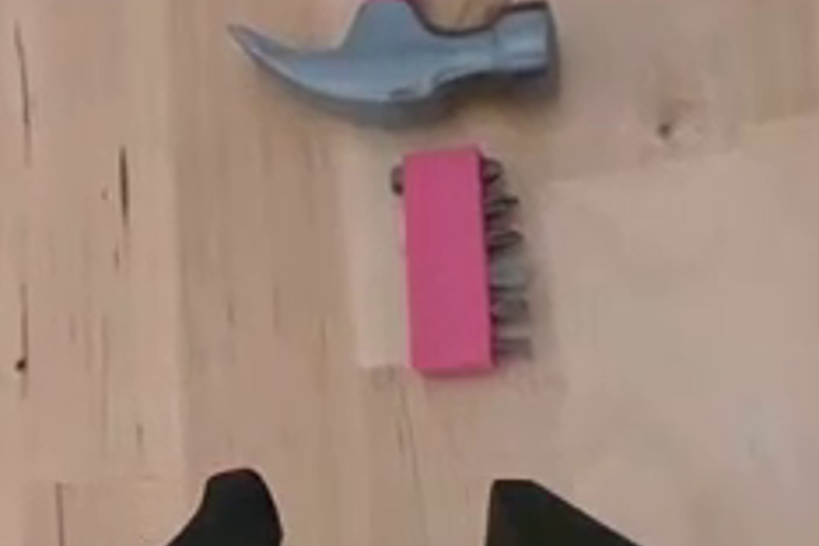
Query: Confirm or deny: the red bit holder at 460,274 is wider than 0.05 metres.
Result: no
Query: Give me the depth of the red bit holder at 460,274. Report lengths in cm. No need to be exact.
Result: Looks like 25 centimetres.
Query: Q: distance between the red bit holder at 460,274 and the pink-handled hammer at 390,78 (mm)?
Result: I'd say 47 millimetres.
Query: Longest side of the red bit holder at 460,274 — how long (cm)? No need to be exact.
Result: 5 centimetres or so.
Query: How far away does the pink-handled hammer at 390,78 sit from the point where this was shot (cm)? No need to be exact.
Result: 25 centimetres, roughly.
